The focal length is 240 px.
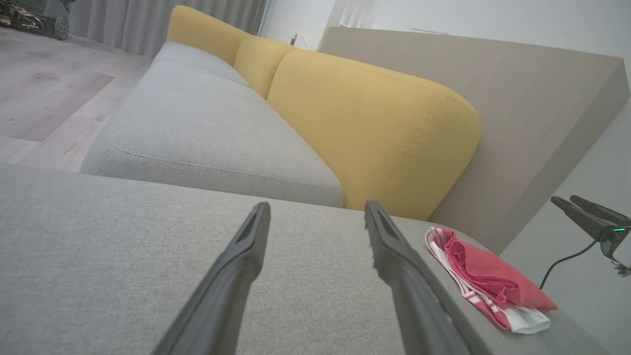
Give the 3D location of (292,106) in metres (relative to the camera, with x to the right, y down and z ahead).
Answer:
(-0.110, -0.384, 1.129)

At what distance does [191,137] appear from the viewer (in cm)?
48.6

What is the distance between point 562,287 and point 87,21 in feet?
13.440

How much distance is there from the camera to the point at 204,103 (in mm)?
682

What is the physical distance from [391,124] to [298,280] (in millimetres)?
518

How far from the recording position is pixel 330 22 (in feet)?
5.227

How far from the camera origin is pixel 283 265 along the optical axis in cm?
24.5

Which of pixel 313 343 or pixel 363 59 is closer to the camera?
pixel 313 343

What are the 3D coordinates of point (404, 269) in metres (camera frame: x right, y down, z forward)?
(0.027, 0.024, 0.072)

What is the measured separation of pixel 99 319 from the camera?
143mm

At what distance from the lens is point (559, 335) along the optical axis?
1.140 ft

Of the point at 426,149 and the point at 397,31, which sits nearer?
the point at 426,149

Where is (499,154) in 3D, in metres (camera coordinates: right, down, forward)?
(0.535, -0.101, 0.689)

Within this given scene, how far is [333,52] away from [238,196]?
146.8 centimetres

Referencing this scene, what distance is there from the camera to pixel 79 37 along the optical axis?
2379 millimetres

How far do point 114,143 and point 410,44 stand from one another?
111.1cm

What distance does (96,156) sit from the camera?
0.398 m

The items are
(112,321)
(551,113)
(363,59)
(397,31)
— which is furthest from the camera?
(363,59)

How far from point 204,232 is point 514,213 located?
0.805 m

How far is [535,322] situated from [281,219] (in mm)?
388

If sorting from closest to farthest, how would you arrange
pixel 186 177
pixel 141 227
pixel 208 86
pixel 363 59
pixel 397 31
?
1. pixel 141 227
2. pixel 186 177
3. pixel 208 86
4. pixel 397 31
5. pixel 363 59

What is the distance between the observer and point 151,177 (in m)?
0.409

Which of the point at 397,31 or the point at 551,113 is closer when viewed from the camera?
the point at 551,113
